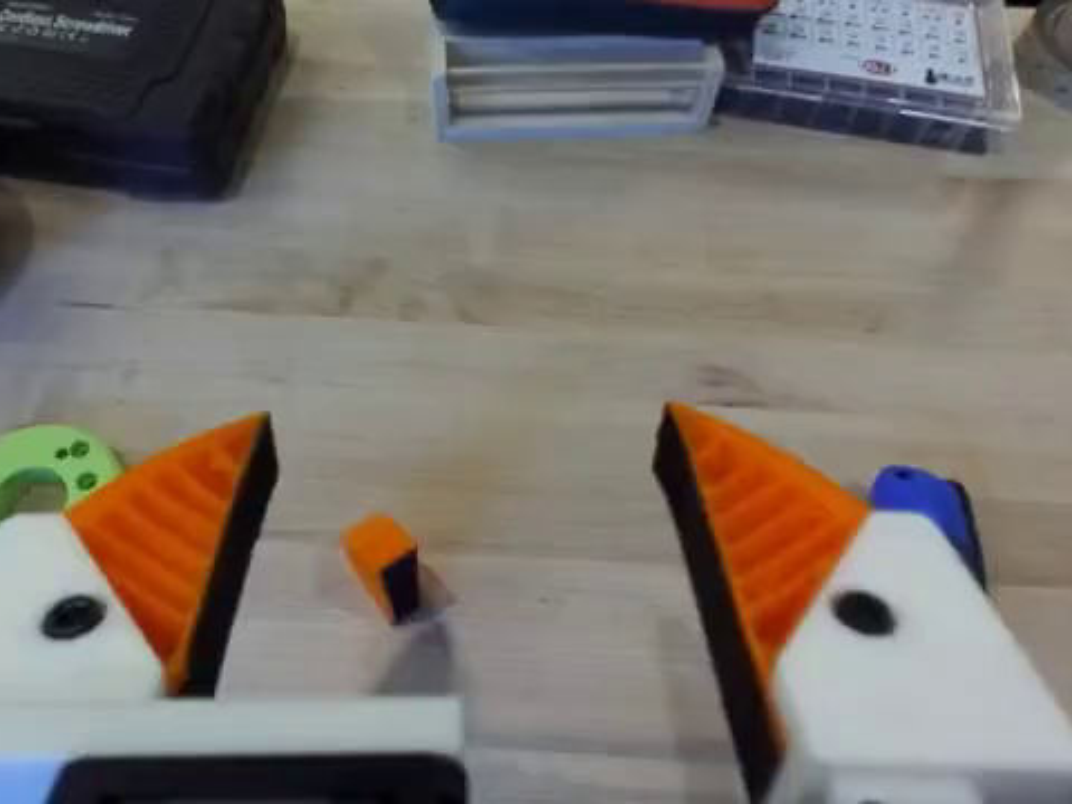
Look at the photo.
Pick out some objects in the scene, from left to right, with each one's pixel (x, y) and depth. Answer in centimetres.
1. small orange block: [383, 554], 32.2 cm
2. clear plastic box: [483, 85], 52.3 cm
3. blue plastic tool: [898, 487], 39.4 cm
4. clear plastic box: [941, 74], 53.1 cm

